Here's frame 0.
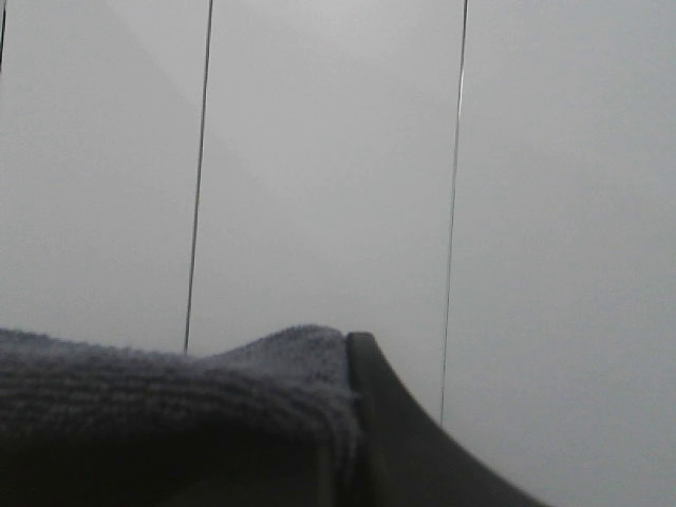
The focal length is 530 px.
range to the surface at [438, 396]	713 mm
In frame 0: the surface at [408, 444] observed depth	74 mm
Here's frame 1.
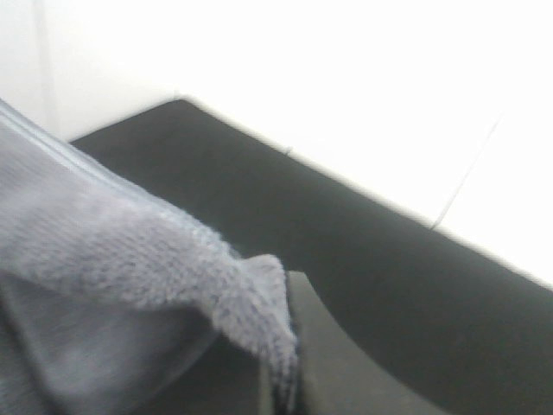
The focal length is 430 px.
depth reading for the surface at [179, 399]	64 mm
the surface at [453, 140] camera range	715 mm
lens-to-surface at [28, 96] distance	900 mm
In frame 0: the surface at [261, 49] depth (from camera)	721 mm
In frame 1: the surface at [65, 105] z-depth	954 mm
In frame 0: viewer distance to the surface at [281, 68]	721 mm
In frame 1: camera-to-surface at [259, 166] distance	877 mm
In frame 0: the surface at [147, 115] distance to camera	733 mm
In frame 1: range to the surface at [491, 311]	670 mm
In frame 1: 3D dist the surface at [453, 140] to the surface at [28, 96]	830 mm
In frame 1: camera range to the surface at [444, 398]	553 mm
